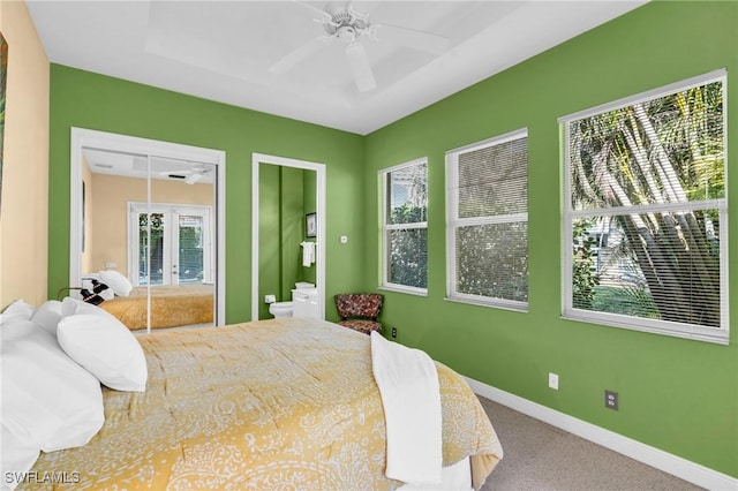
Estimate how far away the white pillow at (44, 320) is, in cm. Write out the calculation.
Opposite edges: (53, 300), (53, 336)
Physical size ~ 16.9 cm
Size in pixels = 336 - 300 = 36 px
Focal length ~ 360 px
Depth = focal length * physical size / size in pixels = 360 * 16.9 / 36 = 169.0 cm
